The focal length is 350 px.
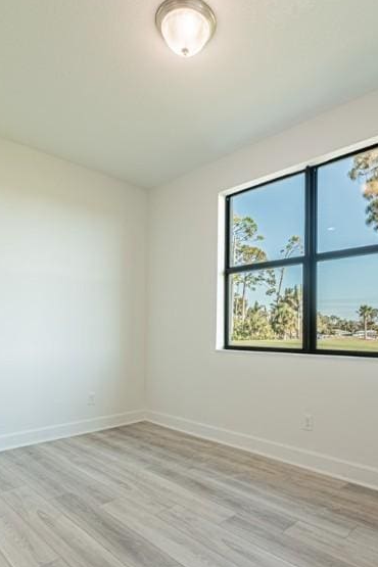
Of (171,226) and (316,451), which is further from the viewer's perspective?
(171,226)

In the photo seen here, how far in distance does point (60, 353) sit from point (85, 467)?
126 cm

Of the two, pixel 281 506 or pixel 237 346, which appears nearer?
pixel 281 506

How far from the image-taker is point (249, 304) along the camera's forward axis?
11.1 feet

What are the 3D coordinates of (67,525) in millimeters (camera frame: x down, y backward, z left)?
(1332, -1854, 661)

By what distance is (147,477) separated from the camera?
8.02 ft

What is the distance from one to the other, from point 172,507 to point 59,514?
0.65 m

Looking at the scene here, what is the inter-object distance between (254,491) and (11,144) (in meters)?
3.61

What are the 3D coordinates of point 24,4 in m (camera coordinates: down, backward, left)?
(-1.46, -2.09, 0.86)

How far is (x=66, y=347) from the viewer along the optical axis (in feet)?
12.0

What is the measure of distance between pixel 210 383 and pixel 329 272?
1575 mm

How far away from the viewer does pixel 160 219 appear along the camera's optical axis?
14.1ft

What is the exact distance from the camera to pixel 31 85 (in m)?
2.71

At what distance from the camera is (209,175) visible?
376cm

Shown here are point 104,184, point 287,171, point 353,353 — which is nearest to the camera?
point 353,353

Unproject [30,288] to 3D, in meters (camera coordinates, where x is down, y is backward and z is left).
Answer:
(0.07, -3.47, 1.50)

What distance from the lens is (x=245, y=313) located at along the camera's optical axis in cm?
341

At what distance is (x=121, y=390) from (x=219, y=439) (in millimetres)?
1347

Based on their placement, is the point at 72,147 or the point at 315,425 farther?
the point at 72,147

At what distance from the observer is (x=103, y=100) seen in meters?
2.84

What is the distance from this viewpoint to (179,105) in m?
2.85

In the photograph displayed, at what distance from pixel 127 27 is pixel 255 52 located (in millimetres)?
770

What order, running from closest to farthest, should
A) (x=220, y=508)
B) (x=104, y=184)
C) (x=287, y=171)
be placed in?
(x=220, y=508) → (x=287, y=171) → (x=104, y=184)
